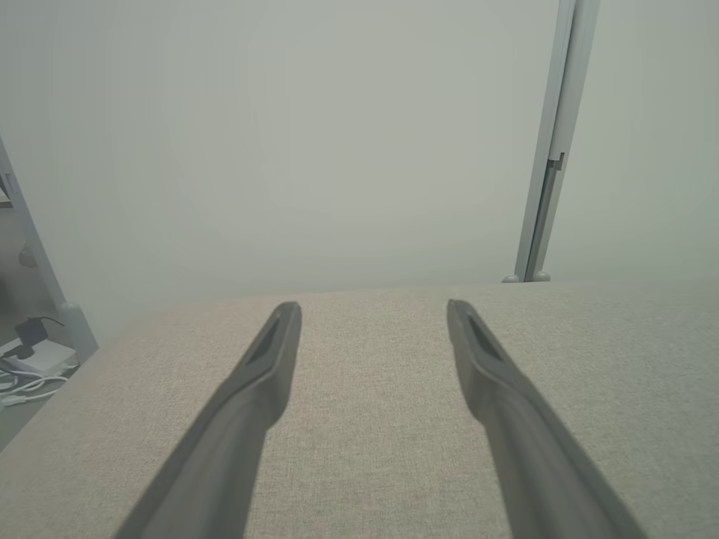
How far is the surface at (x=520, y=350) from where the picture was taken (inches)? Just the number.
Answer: 14.0
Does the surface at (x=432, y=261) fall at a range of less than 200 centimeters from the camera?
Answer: yes
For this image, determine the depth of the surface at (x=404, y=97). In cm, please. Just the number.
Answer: 65.9
